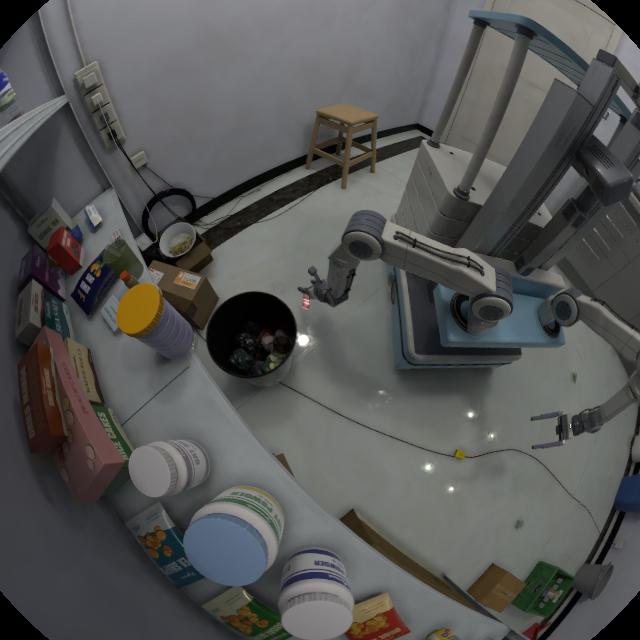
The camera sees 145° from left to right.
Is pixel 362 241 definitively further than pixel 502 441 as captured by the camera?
No

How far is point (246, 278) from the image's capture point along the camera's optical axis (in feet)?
3.71

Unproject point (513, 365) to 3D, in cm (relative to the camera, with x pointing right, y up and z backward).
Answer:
(98.9, -23.3, -101.4)

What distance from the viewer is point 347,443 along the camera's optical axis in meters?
0.87

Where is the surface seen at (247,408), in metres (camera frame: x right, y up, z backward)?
(-0.278, -0.340, -0.903)

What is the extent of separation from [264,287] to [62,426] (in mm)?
954

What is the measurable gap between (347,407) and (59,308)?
1040mm

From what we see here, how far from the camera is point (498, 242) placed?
1.775 ft

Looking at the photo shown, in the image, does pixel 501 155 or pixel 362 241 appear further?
pixel 501 155

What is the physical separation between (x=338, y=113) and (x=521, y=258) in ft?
3.99

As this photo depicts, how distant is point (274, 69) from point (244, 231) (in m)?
0.92

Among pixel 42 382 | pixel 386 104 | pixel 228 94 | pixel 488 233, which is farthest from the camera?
pixel 386 104

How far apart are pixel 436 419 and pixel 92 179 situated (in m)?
1.78

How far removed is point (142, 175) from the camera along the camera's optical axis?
830mm

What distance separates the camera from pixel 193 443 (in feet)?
1.26

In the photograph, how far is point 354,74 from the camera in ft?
3.54

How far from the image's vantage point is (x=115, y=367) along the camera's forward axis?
447mm

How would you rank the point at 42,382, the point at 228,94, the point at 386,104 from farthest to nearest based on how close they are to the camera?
the point at 386,104 → the point at 228,94 → the point at 42,382

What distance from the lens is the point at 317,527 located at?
13.91 inches

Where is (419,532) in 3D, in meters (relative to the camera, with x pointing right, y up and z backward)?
(0.403, -0.860, -0.711)

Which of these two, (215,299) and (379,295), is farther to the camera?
(379,295)

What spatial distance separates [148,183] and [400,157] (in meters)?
1.78

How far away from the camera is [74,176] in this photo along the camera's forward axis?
55.8 centimetres
